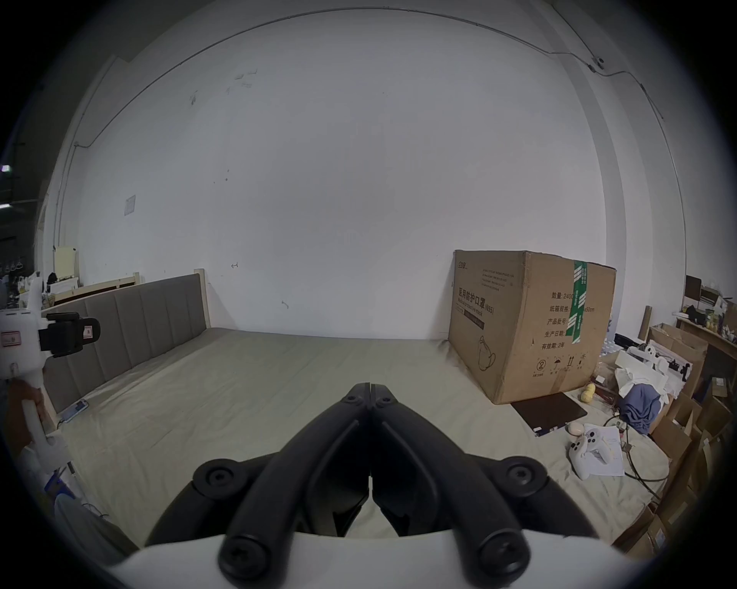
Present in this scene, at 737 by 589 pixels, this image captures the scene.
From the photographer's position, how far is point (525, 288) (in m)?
0.51

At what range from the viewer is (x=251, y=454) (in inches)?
14.90

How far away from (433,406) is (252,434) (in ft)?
1.74

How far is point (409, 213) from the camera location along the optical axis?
41.89 inches

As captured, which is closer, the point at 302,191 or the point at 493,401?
the point at 493,401

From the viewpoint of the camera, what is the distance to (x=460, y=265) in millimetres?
1020

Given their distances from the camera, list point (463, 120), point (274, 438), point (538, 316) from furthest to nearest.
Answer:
1. point (463, 120)
2. point (538, 316)
3. point (274, 438)

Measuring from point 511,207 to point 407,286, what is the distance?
2.538 feet

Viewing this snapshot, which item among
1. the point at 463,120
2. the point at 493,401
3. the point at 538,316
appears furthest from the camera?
the point at 463,120

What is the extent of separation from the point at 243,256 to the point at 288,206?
39.0 cm

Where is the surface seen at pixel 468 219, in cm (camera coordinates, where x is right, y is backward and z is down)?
(54.1, -105.3, -40.7)

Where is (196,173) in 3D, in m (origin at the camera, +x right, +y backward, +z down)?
(-1.162, -1.023, -0.827)

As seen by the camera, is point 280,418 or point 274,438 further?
point 280,418

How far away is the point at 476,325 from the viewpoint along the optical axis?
0.82 metres

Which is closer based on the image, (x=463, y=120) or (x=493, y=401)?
(x=493, y=401)

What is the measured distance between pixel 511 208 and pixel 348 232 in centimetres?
94.4

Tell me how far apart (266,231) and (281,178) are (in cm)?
31.3

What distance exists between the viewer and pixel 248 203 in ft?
3.52

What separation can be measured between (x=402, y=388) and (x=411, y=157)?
3.611 feet

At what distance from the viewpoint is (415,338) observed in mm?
1189

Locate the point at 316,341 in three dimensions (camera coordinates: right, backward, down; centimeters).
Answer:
(-26.2, -108.6, 24.1)

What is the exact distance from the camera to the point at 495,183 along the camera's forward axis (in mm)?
997

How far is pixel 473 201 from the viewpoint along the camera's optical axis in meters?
1.03
